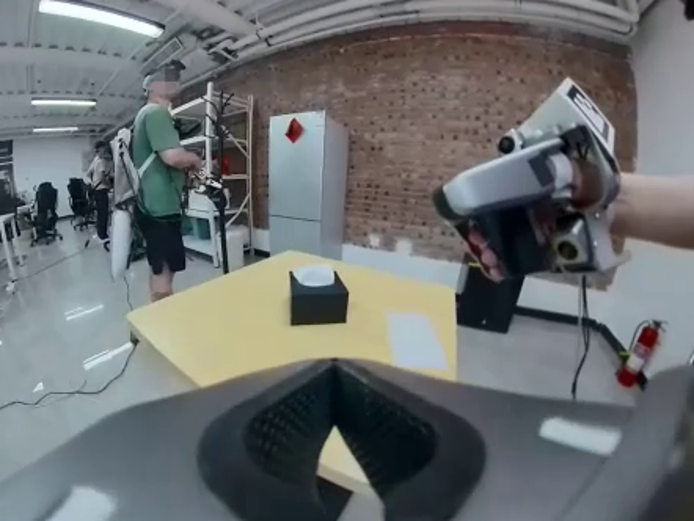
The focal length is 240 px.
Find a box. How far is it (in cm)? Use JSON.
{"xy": [319, 297], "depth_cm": 43.9}
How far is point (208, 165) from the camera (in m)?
2.23
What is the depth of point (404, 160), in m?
1.96
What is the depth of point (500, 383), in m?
1.05
